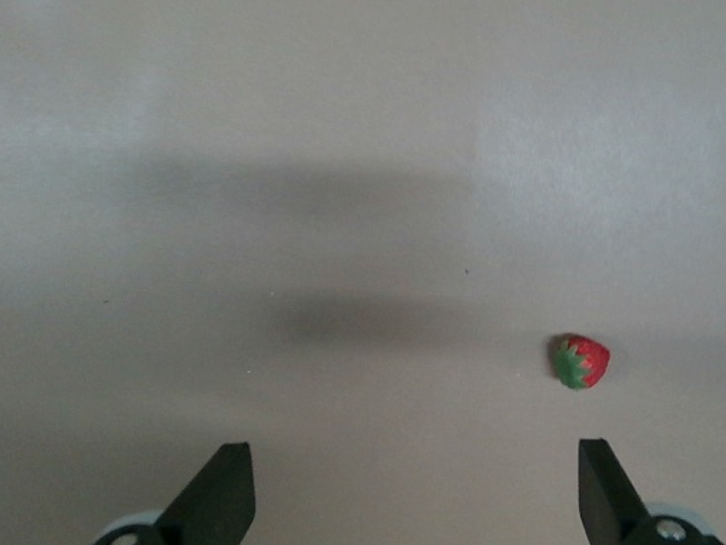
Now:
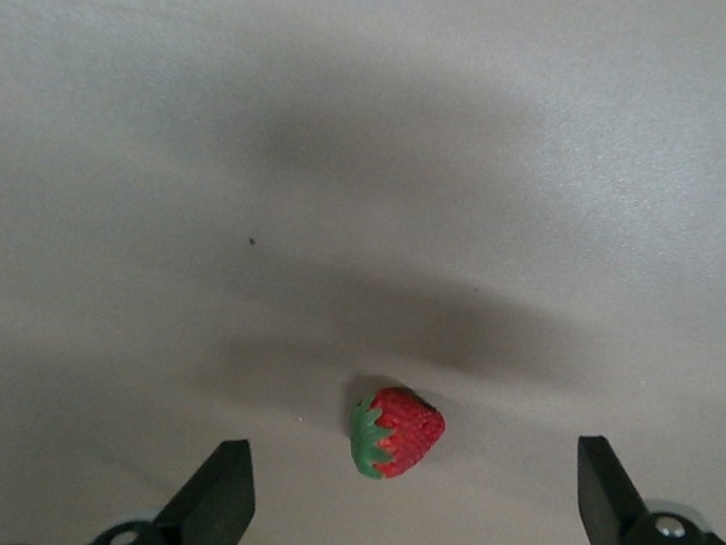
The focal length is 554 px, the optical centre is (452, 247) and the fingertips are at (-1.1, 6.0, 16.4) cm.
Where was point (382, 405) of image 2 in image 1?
[576, 344]
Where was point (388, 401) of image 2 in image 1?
[578, 341]
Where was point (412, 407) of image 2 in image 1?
[592, 342]
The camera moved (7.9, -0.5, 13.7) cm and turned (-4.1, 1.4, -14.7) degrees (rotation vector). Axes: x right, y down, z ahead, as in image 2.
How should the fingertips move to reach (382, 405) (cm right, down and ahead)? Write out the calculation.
In image 1: (576, 344)
Lens distortion: small
With the camera's turn undone = (576, 344) rotated by (4.1, -1.4, 14.7) degrees = (538, 330)
Shift in x = 538 - 382 = 156 px
Pixels from centre = 538 - 452 = 86 px
Depth = (focal length * move right - pixels from centre * move ahead) / shift = (554 * 7.9 - 86 * 13.7) / 156 = (4376.6 - 1178.2) / 156 = 3198.4 / 156 = 20.5 cm
Right of the camera = (x - centre x) * depth / focal length = (382 - 452) * 20.5 / 554 = -2.6 cm
Down from the camera = (y - centre y) * depth / focal length = (405 - 247) * 20.5 / 554 = 5.8 cm
From the fingertips = (right, down, depth) - fingertips = (-2.6, 5.8, 20.5) - (-1.1, 6.0, 16.4) = (-1.5, -0.2, 4.1) cm
Between the fingers? no
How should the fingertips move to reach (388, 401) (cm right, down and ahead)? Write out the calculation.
In image 1: (578, 341)
Lens distortion: small
With the camera's turn undone = (578, 341) rotated by (4.1, -1.4, 14.7) degrees = (540, 327)
Shift in x = 540 - 388 = 152 px
Pixels from centre = 540 - 452 = 88 px
Depth = (focal length * move right - pixels from centre * move ahead) / shift = (554 * 7.9 - 88 * 13.7) / 152 = (4376.6 - 1205.6) / 152 = 3171 / 152 = 20.9 cm
Right of the camera = (x - centre x) * depth / focal length = (388 - 452) * 20.9 / 554 = -2.4 cm
Down from the camera = (y - centre y) * depth / focal length = (401 - 247) * 20.9 / 554 = 5.8 cm
From the fingertips = (right, down, depth) - fingertips = (-2.4, 5.8, 20.9) - (-1.1, 6.0, 16.4) = (-1.3, -0.2, 4.5) cm
Between the fingers? no
